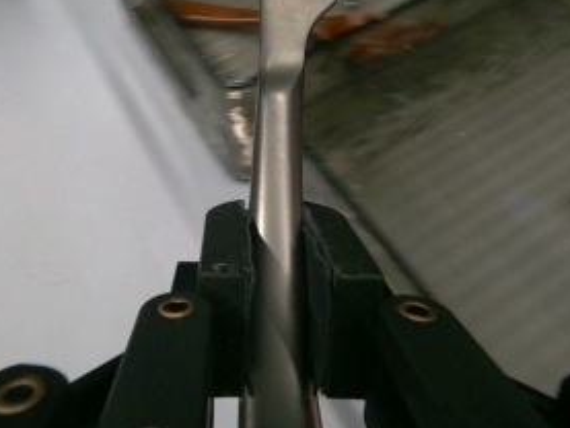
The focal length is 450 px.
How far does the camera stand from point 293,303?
0.265 ft

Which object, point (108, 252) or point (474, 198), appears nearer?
point (108, 252)

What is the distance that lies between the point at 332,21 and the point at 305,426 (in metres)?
0.256

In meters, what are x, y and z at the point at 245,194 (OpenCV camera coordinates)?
(-0.020, -0.010, 0.227)

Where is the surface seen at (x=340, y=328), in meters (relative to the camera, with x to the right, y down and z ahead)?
(0.008, 0.018, 0.072)

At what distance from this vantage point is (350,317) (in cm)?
7.1

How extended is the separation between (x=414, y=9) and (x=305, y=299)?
0.256m

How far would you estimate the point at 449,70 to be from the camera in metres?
0.264

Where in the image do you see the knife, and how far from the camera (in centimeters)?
[282,112], 9.9 centimeters

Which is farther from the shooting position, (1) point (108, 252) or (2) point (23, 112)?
(2) point (23, 112)

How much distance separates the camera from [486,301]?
8.28 inches

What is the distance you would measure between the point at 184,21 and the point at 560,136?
219mm

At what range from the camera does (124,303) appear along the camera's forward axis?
0.201m

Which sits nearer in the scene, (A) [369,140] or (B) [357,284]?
(B) [357,284]

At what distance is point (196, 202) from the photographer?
224 millimetres

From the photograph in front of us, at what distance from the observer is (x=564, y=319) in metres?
0.208

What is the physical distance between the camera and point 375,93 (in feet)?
0.839

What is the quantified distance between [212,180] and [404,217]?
97mm
